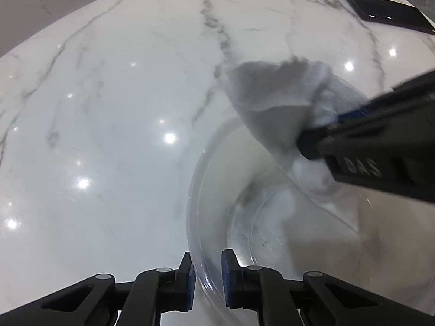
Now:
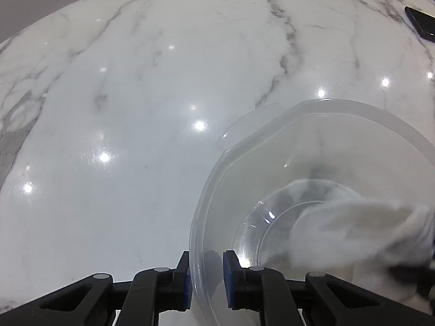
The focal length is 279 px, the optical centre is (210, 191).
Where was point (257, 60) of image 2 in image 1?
[193, 75]
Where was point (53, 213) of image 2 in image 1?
[25, 249]
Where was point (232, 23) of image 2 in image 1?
[168, 41]
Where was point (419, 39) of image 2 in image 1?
[361, 22]
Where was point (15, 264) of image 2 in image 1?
[1, 300]
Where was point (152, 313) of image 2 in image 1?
on the gripper
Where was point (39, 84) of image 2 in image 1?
out of view
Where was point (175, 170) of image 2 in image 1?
[125, 195]
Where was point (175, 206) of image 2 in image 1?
[129, 229]
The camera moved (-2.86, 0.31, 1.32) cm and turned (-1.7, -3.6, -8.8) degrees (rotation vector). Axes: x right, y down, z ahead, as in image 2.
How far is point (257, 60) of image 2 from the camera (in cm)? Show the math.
Match in image 1: (193, 75)
Lens distortion: too large to triangulate
Estimated depth ~ 25.4 cm
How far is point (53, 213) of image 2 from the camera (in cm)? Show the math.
Match in image 1: (25, 249)
Lens distortion: too large to triangulate
Estimated depth ~ 21.3 cm
